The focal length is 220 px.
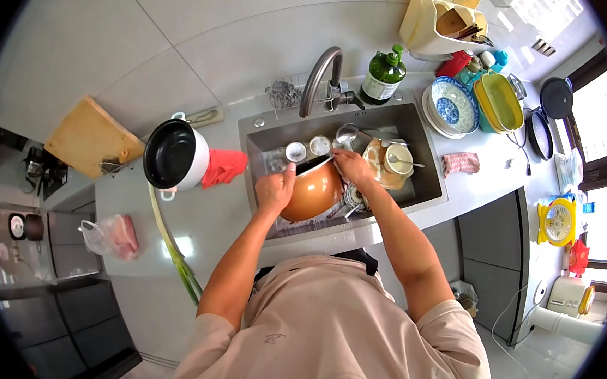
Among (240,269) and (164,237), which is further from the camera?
(164,237)

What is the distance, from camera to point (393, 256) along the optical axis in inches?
16.58

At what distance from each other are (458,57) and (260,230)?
86.9 centimetres

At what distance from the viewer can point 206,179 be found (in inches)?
26.21

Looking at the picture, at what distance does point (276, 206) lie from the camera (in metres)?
0.472

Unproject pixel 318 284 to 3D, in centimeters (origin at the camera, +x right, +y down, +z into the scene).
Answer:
(2.8, 18.4, 39.2)

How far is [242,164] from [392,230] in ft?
1.601

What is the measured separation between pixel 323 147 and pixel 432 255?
584mm

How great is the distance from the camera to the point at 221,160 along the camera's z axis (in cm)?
68.3

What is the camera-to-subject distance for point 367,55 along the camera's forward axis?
1.925 ft

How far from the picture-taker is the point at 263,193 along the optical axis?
477 mm

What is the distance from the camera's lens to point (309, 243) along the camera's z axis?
0.657 metres

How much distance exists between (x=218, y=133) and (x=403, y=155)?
0.717 metres

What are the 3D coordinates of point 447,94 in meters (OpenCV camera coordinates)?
(0.560, -0.366, 0.642)

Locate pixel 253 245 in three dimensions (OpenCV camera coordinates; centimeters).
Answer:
(-10.4, 11.6, 43.0)

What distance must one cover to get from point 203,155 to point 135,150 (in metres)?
0.312

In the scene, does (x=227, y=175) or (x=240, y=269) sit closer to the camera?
(x=240, y=269)

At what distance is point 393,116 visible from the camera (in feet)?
2.912

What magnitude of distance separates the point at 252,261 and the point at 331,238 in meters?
0.302

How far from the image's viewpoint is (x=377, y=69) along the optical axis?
0.533 meters
